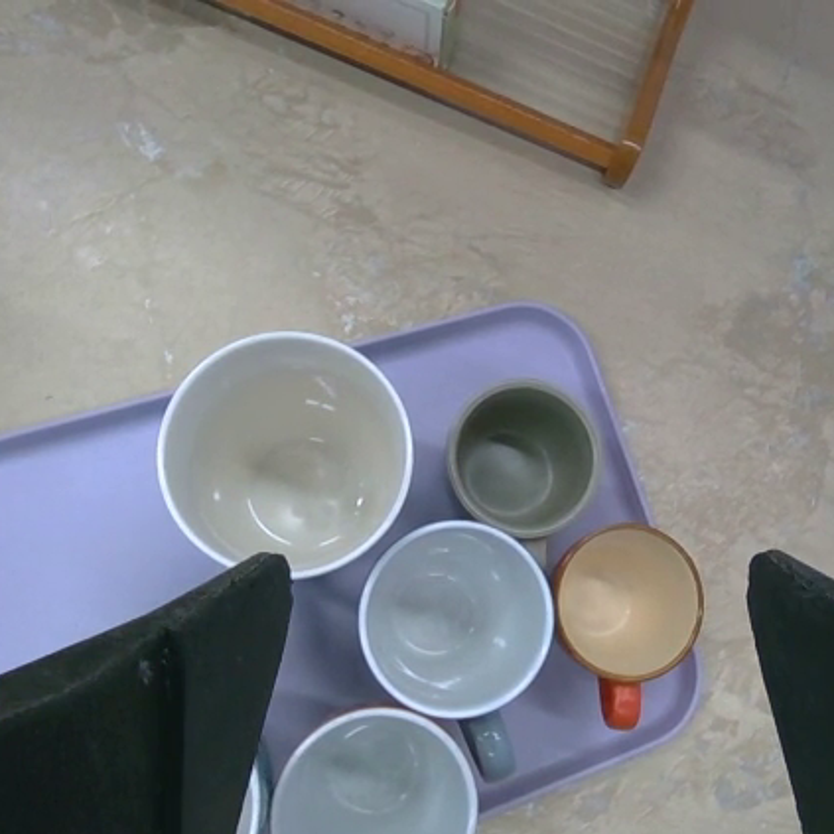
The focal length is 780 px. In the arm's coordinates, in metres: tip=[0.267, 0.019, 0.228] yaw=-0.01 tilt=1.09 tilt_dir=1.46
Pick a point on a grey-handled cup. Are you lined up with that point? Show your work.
Grey-handled cup: pixel (458, 616)
Where the gripper would land if it went straight down: (434, 604)
Error right in the image ~ 0.011 m
Error up in the image ~ -0.005 m
Image right, in the arm's axes = (cos(yaw), sin(yaw)) = (cos(-0.01), sin(-0.01)) = (1.000, -0.010)
Image up, in the arm's axes = (-sin(yaw), cos(yaw)) = (0.010, 1.000)
Move = error right * image right + error up * image up = 0.011 * (1.000, -0.010) + (-0.005) * (0.010, 1.000) = (0.011, -0.005) m
Target = tip + move = (0.267, 0.019) + (0.011, -0.005) = (0.278, 0.014) m
Distance to move = sqrt(0.011**2 + (-0.005)**2) = 0.012 m
Lined up (within 0.02 m)? 0.012 < 0.02, so yes
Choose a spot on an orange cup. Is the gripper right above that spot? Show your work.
Orange cup: pixel (629, 602)
Where the gripper would land if it went straight down: (434, 604)
Error right in the image ~ 0.092 m
Error up in the image ~ 0.002 m
Image right, in the arm's axes = (cos(yaw), sin(yaw)) = (cos(-0.01), sin(-0.01)) = (1.000, -0.010)
Image up, in the arm's axes = (-sin(yaw), cos(yaw)) = (0.010, 1.000)
Move = error right * image right + error up * image up = 0.092 * (1.000, -0.010) + 0.002 * (0.010, 1.000) = (0.092, 0.001) m
Target = tip + move = (0.267, 0.019) + (0.092, 0.001) = (0.359, 0.020) m
Distance to move = sqrt(0.092**2 + 0.001**2) = 0.092 m
Lined up (within 0.02 m)? 0.092 >= 0.02, so no
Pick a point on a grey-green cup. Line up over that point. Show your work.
Grey-green cup: pixel (519, 458)
Where the gripper would land if it went straight down: (434, 604)
Error right in the image ~ 0.039 m
Error up in the image ~ 0.068 m
Image right, in the arm's axes = (cos(yaw), sin(yaw)) = (cos(-0.01), sin(-0.01)) = (1.000, -0.010)
Image up, in the arm's axes = (-sin(yaw), cos(yaw)) = (0.010, 1.000)
Move = error right * image right + error up * image up = 0.039 * (1.000, -0.010) + 0.068 * (0.010, 1.000) = (0.040, 0.068) m
Target = tip + move = (0.267, 0.019) + (0.040, 0.068) = (0.307, 0.087) m
Distance to move = sqrt(0.040**2 + 0.068**2) = 0.079 m
Lined up before moving (within 0.02 m)? 0.079 >= 0.02, so no
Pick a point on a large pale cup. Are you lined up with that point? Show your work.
Large pale cup: pixel (284, 450)
Where the gripper would land if it went straight down: (434, 604)
Error right in the image ~ -0.068 m
Error up in the image ~ 0.068 m
Image right, in the arm's axes = (cos(yaw), sin(yaw)) = (cos(-0.01), sin(-0.01)) = (1.000, -0.010)
Image up, in the arm's axes = (-sin(yaw), cos(yaw)) = (0.010, 1.000)
Move = error right * image right + error up * image up = -0.068 * (1.000, -0.010) + 0.068 * (0.010, 1.000) = (-0.067, 0.069) m
Target = tip + move = (0.267, 0.019) + (-0.067, 0.069) = (0.200, 0.088) m
Distance to move = sqrt((-0.067)**2 + 0.069**2) = 0.096 m
Lined up (within 0.02 m)? 0.096 >= 0.02, so no
